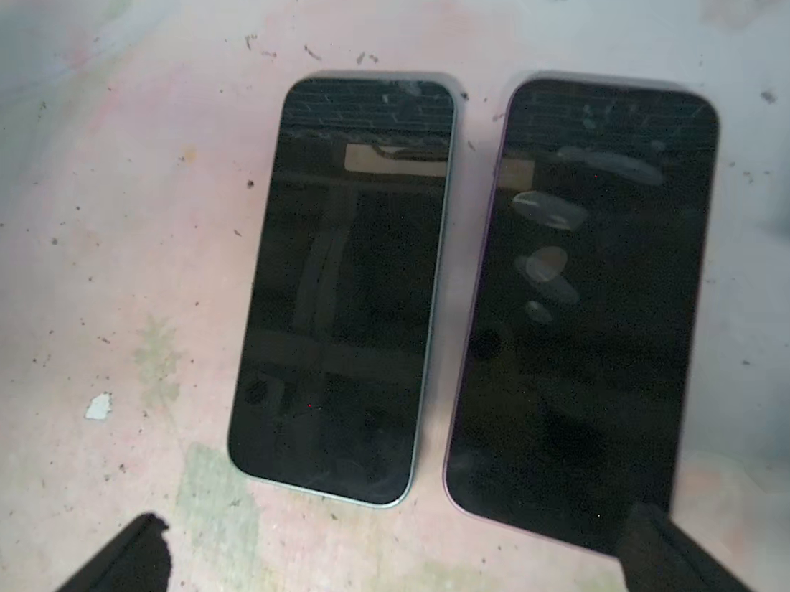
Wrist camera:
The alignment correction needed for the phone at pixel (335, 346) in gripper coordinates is 1.7 cm left and 2.1 cm down.
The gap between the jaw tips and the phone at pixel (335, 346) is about 8.9 cm.
